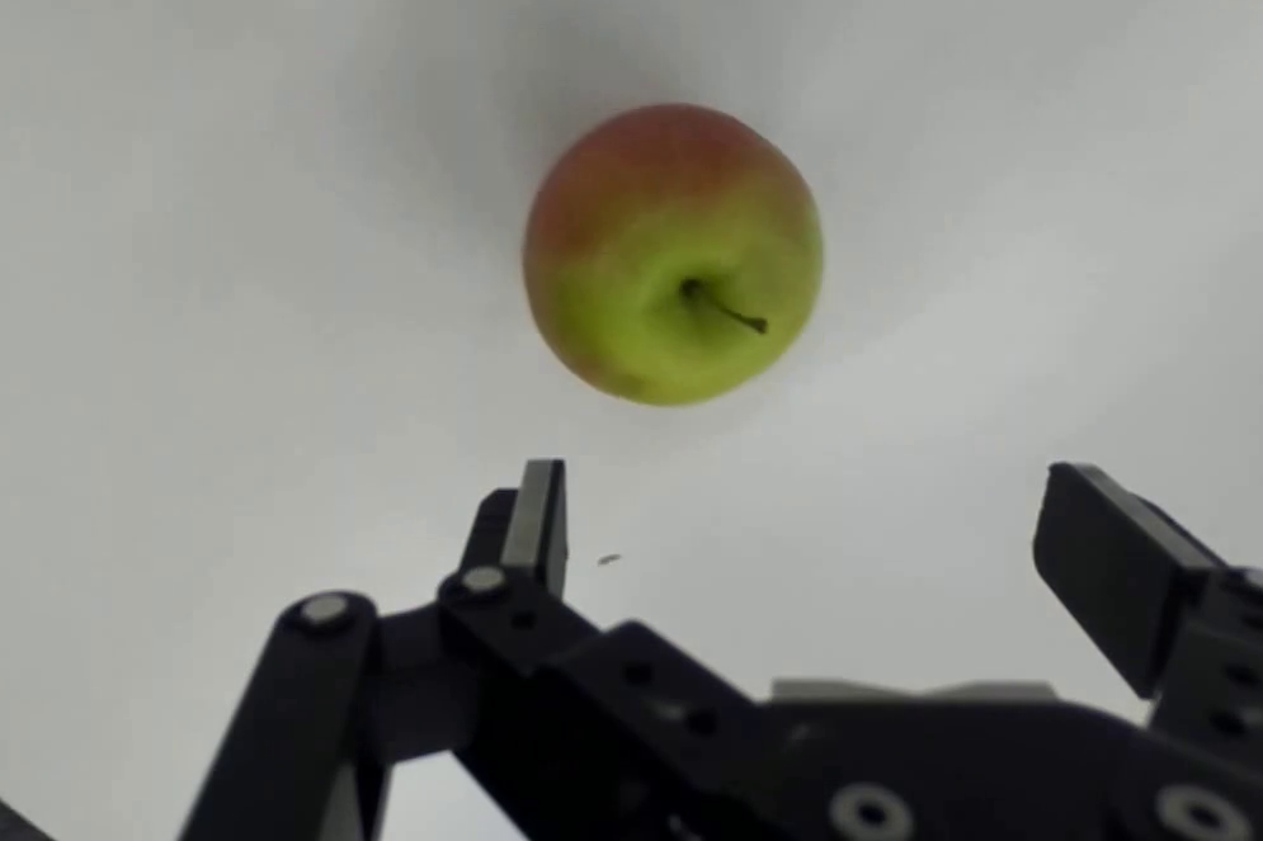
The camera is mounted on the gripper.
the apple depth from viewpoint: 7 inches
